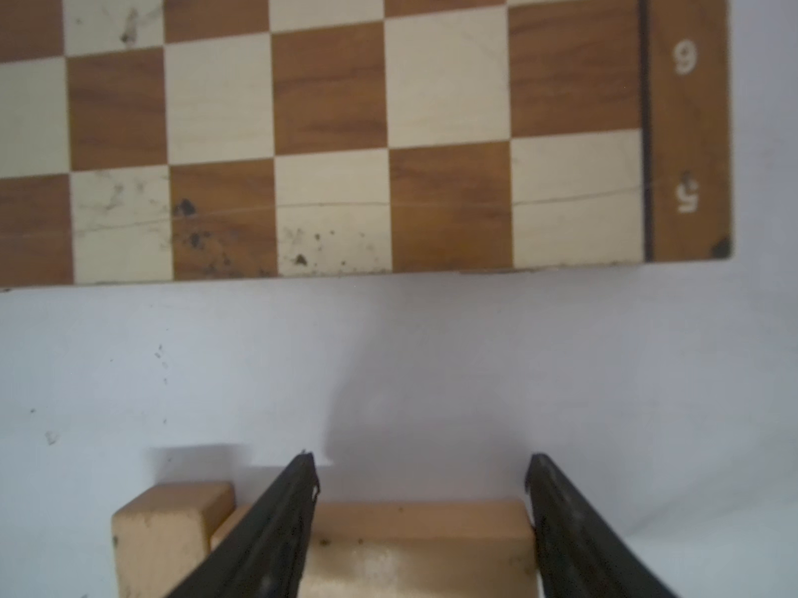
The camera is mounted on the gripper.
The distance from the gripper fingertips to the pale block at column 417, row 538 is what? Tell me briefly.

Looks like 0.5 inches.

